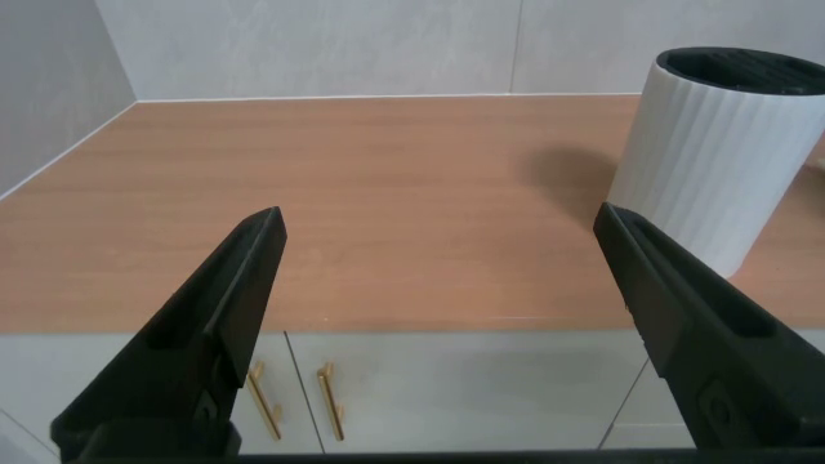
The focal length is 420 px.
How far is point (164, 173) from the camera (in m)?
0.617
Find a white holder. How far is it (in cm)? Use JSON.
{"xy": [716, 142], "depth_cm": 34.2}
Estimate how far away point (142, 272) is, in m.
0.440
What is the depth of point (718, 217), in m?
0.378
